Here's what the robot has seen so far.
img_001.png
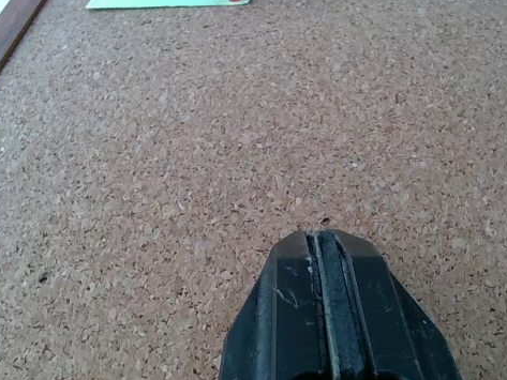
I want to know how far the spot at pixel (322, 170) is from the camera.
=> ~12.1 cm
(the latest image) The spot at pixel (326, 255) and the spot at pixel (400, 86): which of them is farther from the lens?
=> The spot at pixel (400, 86)
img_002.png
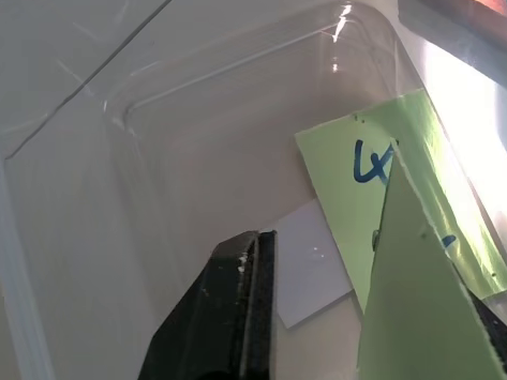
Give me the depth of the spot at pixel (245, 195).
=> ~15.8 cm
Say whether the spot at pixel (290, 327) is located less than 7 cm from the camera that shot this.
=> No
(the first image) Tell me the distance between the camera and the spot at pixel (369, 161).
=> ~12.0 cm
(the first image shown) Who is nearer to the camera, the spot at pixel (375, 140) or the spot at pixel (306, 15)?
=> The spot at pixel (375, 140)
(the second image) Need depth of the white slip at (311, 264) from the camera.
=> ~14.8 cm
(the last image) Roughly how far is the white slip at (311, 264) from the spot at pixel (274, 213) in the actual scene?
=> ~2.3 cm
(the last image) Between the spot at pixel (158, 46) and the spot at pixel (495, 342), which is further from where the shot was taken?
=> The spot at pixel (158, 46)
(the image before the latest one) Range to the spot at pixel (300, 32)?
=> ~16.2 cm
